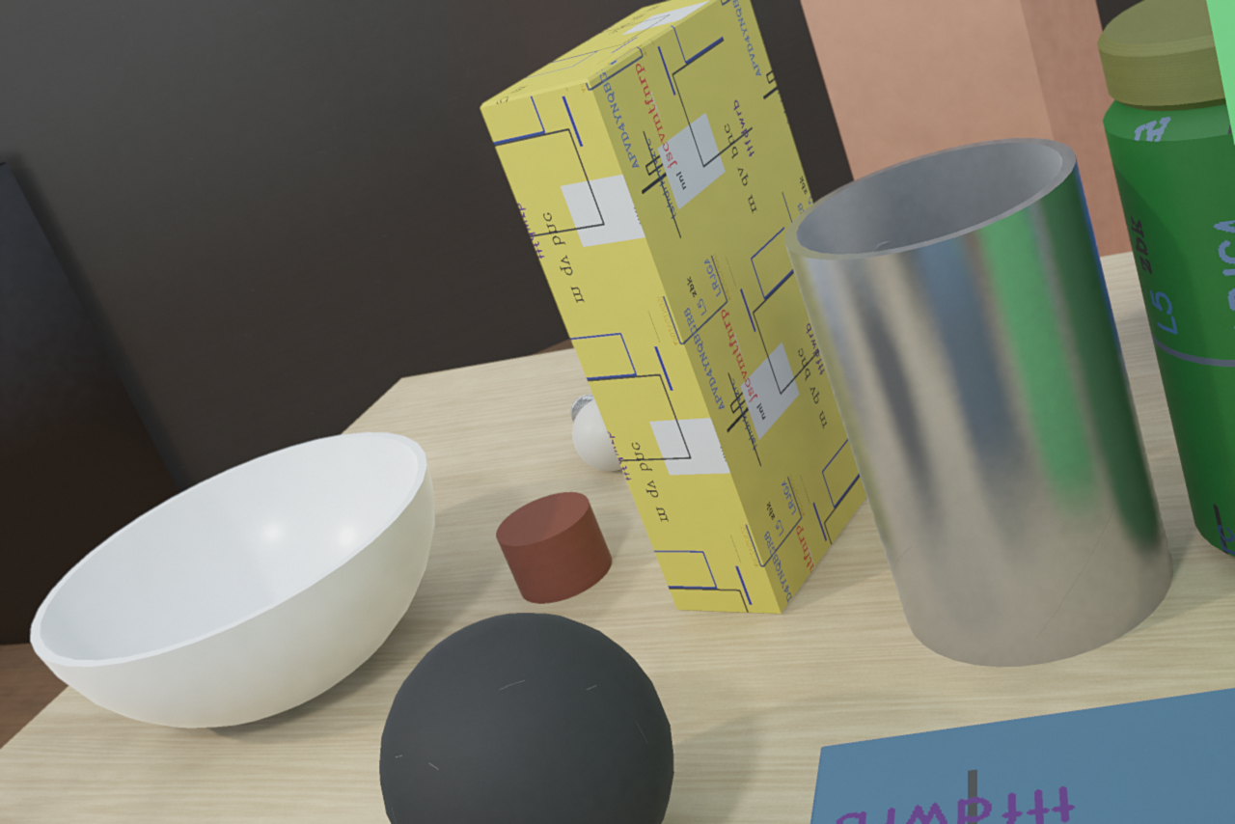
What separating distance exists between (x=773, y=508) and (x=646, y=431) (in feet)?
0.140

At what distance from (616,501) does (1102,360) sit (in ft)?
0.722

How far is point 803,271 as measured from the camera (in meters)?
0.340

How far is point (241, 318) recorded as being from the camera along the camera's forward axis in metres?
3.537

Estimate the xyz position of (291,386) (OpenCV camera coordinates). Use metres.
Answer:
(-0.804, -0.063, 3.615)

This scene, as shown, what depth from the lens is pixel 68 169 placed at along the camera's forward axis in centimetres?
334.6

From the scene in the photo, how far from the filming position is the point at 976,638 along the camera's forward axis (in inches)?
14.13

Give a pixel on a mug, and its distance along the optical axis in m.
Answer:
(987, 399), 0.328 m

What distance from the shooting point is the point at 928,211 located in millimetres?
378

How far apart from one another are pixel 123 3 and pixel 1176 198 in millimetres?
3308

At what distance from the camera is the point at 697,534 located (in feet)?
1.365

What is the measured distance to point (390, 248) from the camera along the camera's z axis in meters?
3.567

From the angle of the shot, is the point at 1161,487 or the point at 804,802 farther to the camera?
the point at 1161,487

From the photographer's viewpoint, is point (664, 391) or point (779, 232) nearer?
point (664, 391)

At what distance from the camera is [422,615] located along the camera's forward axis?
19.41 inches

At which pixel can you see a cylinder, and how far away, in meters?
(554, 547), 0.461 meters

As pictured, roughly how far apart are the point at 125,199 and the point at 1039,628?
3.331m

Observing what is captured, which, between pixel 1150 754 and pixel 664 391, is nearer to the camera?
pixel 1150 754

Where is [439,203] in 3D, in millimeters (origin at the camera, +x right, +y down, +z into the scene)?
(-433, -508, 3561)
